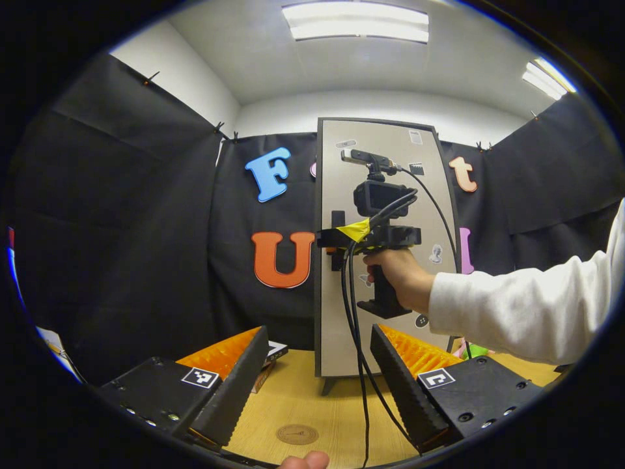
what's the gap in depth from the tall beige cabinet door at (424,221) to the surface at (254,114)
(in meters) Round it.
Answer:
1.25 metres
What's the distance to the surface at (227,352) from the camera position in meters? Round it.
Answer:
0.10 metres
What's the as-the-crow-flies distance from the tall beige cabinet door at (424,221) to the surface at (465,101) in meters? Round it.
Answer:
2.21 metres
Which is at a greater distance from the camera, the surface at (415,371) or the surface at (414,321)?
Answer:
the surface at (414,321)
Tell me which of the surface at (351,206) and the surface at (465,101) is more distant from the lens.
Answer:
the surface at (465,101)
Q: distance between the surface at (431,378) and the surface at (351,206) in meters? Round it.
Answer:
0.46 metres
